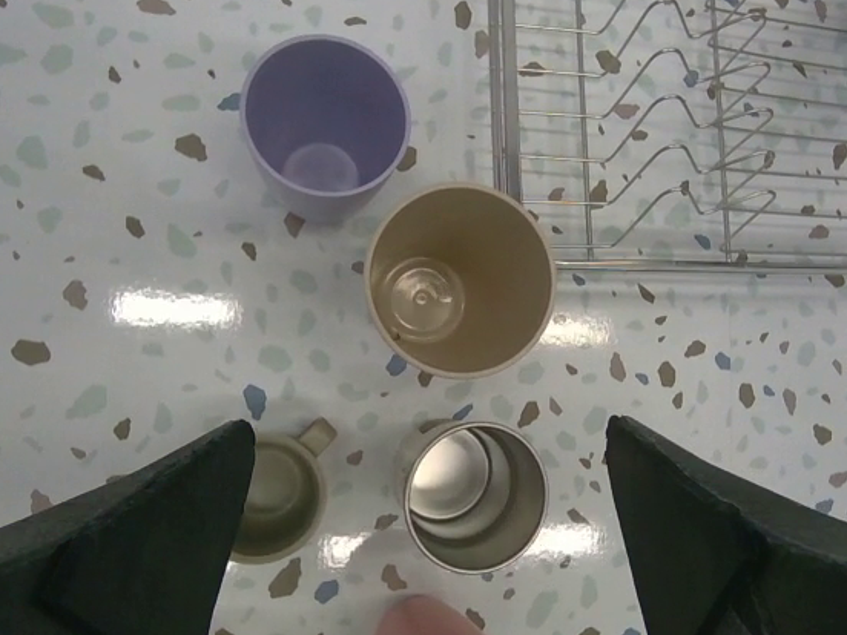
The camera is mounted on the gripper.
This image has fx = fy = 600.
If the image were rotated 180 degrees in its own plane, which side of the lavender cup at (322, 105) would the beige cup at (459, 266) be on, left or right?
Left

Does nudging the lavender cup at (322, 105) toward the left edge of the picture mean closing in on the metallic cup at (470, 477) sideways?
No

